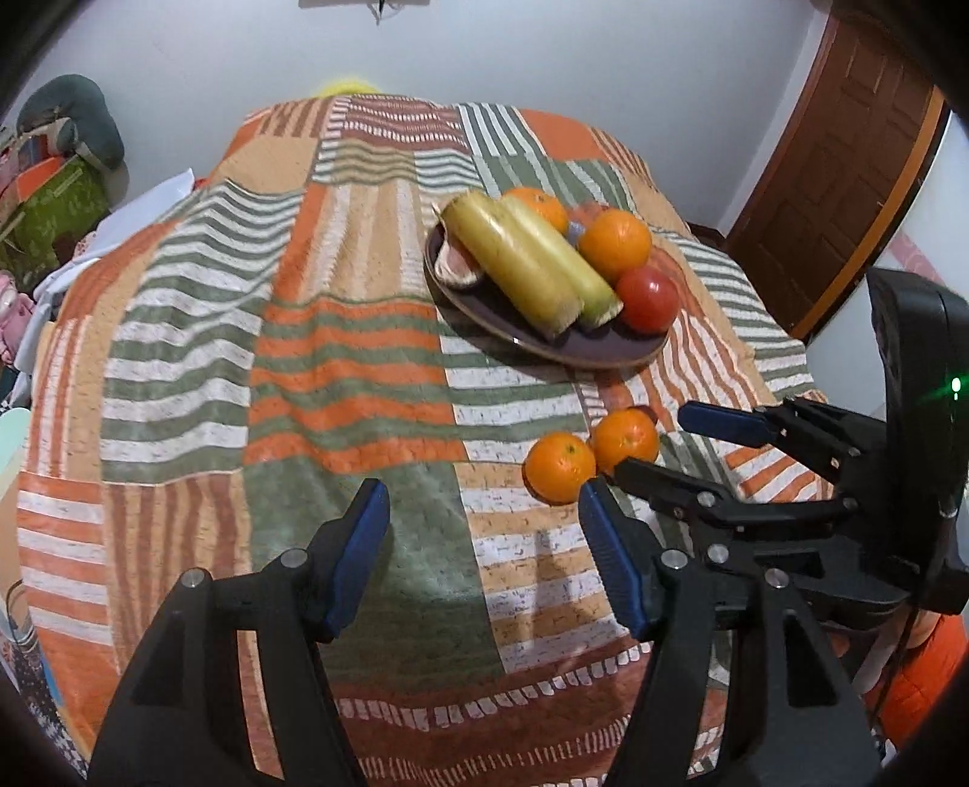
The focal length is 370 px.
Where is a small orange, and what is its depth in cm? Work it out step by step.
Location: (560, 463)
Opposite edges: (538, 494), (580, 439)
Size in pixels = sqrt((580 - 538)^2 + (494 - 439)^2) = 69 px
Real size ≈ 3.2 cm
Distance from the camera = focal length * real size / size in pixels = 370 * 3.2 / 69 = 17.2 cm
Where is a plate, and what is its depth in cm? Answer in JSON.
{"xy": [610, 345], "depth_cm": 24.3}
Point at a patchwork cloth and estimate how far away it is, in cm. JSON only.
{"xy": [264, 353], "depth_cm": 18.2}
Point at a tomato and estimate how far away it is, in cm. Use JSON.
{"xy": [651, 296], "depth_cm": 22.8}
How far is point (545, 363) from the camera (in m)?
0.228
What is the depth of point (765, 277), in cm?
156.0
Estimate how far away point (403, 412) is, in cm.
18.0
